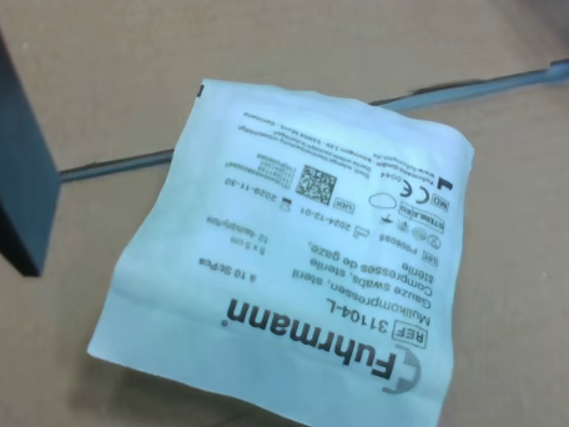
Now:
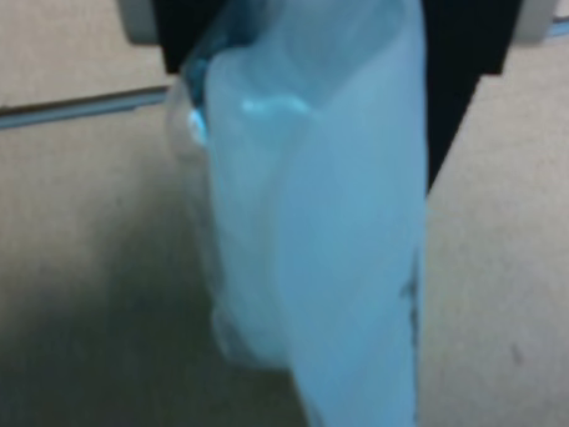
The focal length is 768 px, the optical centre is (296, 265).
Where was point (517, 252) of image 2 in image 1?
hidden
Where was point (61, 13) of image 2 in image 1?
[128, 91]
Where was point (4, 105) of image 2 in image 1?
[94, 161]
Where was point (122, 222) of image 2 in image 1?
hidden
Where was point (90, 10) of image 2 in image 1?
[147, 89]
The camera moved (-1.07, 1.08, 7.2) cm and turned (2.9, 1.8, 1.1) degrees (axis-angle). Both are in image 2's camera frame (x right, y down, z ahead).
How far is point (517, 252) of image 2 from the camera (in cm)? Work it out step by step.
Same point in image 1: hidden, so can't triangulate
Depth: about 13.6 cm
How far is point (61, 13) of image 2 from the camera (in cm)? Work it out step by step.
Same point in image 1: (128, 91)
Lens distortion: small
Corrected for the turn = (128, 91) rotated by (-2.9, -1.8, -1.1) degrees = (101, 134)
Disparity in y = 134 - 13 = 121 px
Pixels from centre = 134 - 265 = -131 px
Depth = (focal length * move down - pixels from centre * move ahead) / disparity = (768 * 1.08 - (-131) * 7.2) / 121 = (829.44 - (-943.2)) / 121 = 1772.64 / 121 = 14.6 cm
